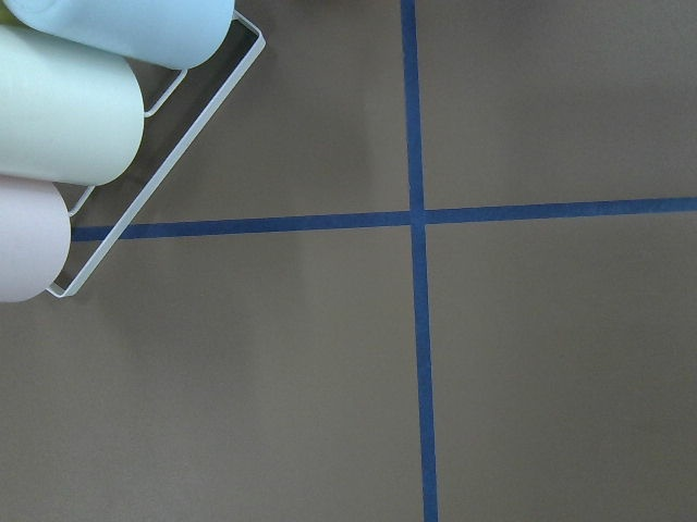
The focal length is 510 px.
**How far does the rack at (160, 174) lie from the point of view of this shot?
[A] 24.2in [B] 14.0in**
[B]

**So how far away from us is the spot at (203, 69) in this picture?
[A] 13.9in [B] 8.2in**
[A]

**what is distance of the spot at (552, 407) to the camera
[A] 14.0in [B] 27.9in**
[A]

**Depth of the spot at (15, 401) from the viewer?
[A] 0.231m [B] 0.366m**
[B]

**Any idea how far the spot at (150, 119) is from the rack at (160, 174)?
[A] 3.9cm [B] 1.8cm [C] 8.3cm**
[A]

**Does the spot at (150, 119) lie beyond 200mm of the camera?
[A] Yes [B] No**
[A]

